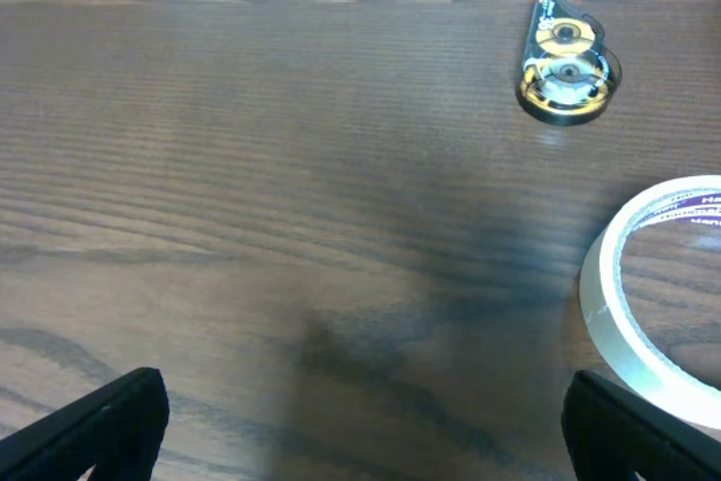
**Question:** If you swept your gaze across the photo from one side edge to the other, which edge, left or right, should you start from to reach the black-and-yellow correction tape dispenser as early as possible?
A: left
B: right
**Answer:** B

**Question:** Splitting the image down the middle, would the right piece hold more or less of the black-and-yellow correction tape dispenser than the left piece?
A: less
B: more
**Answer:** B

